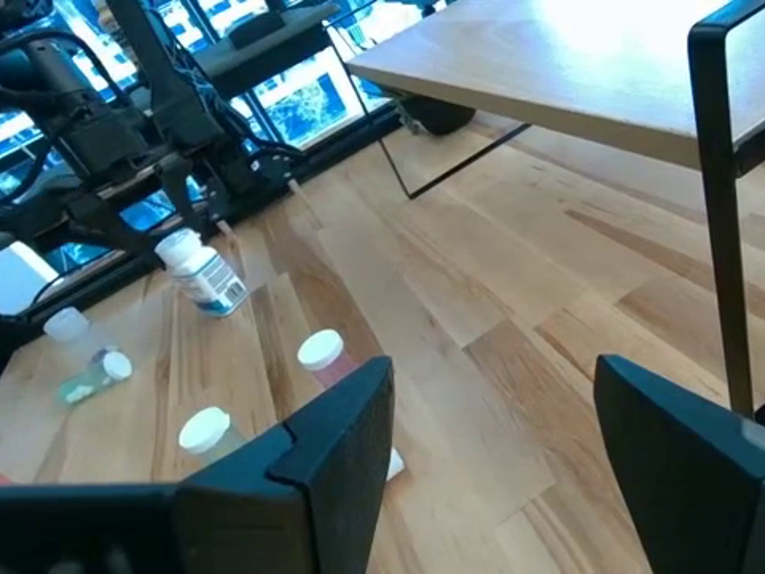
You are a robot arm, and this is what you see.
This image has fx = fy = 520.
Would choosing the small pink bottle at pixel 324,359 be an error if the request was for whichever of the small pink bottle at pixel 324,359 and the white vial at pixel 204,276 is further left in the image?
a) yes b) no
a
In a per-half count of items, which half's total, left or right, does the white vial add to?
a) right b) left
b
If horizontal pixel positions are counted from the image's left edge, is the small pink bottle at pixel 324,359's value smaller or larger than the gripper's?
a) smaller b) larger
a
